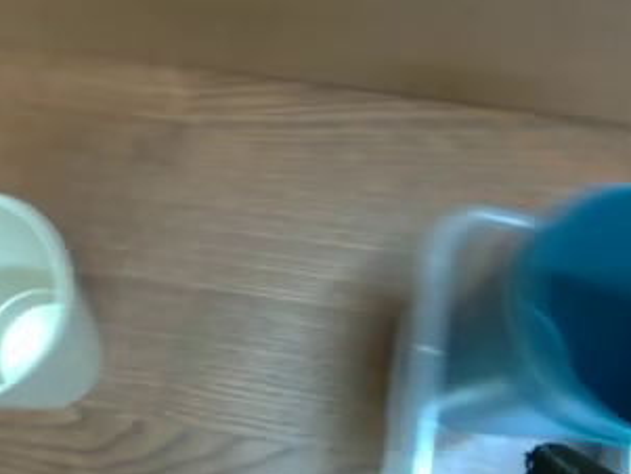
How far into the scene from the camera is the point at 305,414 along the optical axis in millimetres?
433

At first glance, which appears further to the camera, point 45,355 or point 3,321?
point 3,321

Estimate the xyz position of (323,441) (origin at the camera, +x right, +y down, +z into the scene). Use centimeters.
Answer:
(0.3, 12.6, 42.9)

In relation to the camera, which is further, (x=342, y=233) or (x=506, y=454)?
(x=342, y=233)

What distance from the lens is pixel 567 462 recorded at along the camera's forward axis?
92 mm

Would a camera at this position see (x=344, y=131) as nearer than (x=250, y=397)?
No

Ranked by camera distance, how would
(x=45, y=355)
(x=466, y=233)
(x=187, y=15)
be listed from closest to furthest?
(x=45, y=355)
(x=466, y=233)
(x=187, y=15)

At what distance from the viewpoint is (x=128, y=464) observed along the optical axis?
1.338ft

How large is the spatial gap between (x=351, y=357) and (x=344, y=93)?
0.193m

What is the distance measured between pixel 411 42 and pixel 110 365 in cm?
28.4

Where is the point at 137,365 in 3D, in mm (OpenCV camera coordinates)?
(-115, 83, 427)

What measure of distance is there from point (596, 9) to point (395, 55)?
119mm

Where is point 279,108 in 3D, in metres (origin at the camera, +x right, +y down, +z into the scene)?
(-0.028, -0.095, 0.501)

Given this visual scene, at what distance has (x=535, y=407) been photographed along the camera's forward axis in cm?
29.1

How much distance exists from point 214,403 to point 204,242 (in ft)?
0.353

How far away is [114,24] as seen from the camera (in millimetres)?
451

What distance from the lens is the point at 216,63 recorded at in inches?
19.38

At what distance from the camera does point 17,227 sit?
11.67 inches

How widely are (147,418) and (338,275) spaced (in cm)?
15.6

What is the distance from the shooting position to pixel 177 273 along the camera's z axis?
0.451m

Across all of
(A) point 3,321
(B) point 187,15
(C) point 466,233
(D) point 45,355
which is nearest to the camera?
(D) point 45,355

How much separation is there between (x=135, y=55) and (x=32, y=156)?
0.347ft

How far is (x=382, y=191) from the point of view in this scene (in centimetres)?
49.0
